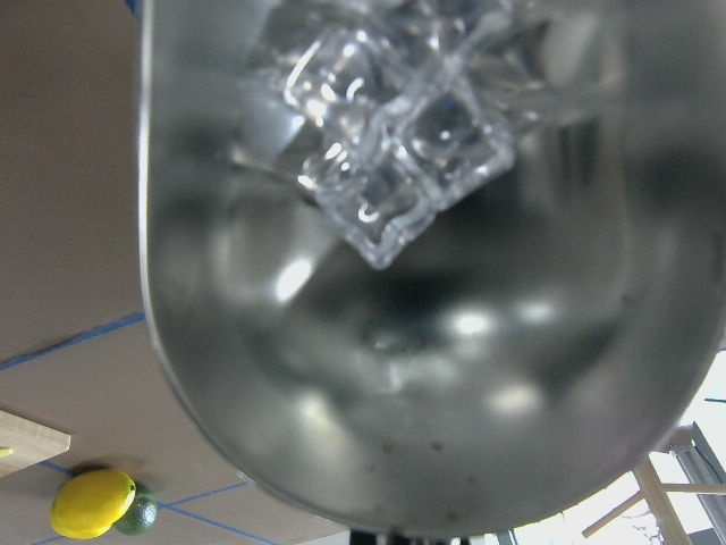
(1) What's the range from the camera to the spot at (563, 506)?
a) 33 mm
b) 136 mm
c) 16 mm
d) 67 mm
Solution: b
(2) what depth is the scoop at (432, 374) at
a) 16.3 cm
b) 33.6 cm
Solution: a
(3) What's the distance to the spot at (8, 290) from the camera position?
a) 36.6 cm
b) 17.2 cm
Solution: a
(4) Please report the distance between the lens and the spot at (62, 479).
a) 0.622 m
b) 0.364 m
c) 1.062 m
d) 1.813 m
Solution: a
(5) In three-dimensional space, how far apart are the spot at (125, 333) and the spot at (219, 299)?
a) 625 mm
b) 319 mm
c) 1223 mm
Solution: b
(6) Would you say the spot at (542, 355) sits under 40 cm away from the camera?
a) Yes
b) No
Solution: a
